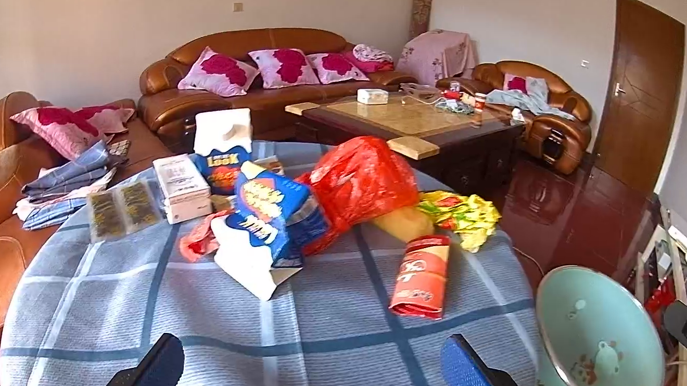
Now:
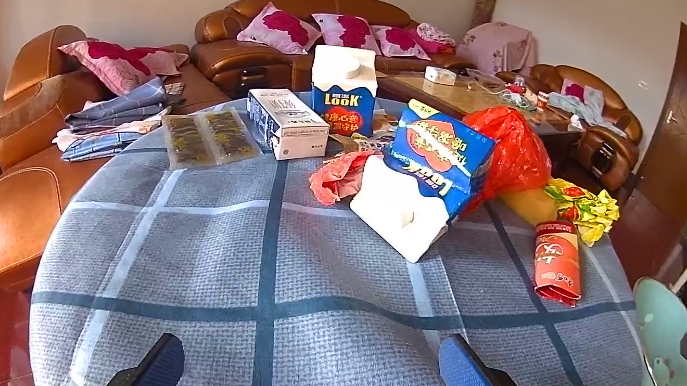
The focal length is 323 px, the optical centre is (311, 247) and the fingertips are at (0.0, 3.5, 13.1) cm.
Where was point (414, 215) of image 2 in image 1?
[252, 262]
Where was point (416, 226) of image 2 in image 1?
[255, 271]
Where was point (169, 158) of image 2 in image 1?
[91, 234]
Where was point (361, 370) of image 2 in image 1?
out of view
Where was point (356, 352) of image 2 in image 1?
[194, 377]
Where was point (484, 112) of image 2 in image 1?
[337, 148]
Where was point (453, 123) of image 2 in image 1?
[274, 178]
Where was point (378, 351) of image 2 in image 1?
[208, 375]
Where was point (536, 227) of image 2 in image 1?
[406, 245]
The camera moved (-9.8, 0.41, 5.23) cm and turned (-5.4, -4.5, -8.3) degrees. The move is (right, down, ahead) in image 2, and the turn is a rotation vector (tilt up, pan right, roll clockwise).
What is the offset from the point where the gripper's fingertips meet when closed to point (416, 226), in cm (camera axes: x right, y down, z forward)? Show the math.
In image 1: (255, 271)
Lens distortion: small
Without the rotation = (255, 271) rotated by (5.4, 4.5, 8.3) degrees = (280, 234)
Shift in x = 280 - 416 = -136 px
Pixels from centre = 280 - 311 = -31 px
Depth = (focal length · move right - pixels from centre · move ahead) / shift = (323 · (-9.8) - (-31) · 5.23) / (-136) = (-3165.4 - (-162.13)) / (-136) = -3003.27 / (-136) = 22.1 cm
Right of the camera ≈ 7.5 cm
Down from the camera ≈ -1.5 cm
From the fingertips = (right, down, depth) - fingertips = (7.5, -1.5, 22.1) - (0.0, 3.5, 13.1) = (7.5, -5.0, 9.0) cm
Is that point where the fingertips would close? no
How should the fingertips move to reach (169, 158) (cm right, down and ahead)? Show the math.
In image 1: (91, 234)
Lens distortion: too large to triangulate
Depth by eye ≈ 30.3 cm
Right of the camera ≈ -14.7 cm
Down from the camera ≈ -9.2 cm
From the fingertips = (right, down, depth) - fingertips = (-14.7, -9.2, 30.3) - (0.0, 3.5, 13.1) = (-14.7, -12.7, 17.2) cm
Is that point where the fingertips would close? no
